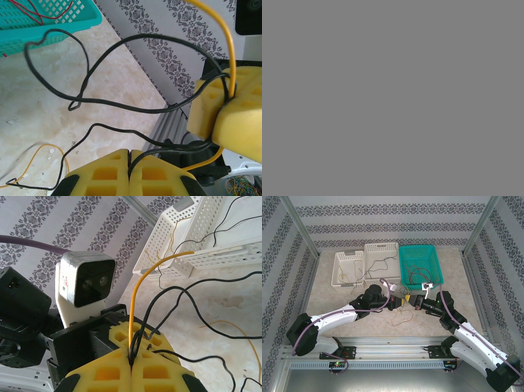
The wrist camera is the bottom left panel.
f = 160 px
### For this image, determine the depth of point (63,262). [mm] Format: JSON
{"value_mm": 124}

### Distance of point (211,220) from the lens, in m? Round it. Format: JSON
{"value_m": 0.46}

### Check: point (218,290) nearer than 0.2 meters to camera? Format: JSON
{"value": false}

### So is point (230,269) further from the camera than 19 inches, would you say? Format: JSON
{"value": false}

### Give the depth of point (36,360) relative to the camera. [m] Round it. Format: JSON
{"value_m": 0.21}

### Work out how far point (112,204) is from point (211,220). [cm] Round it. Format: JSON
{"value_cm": 50}

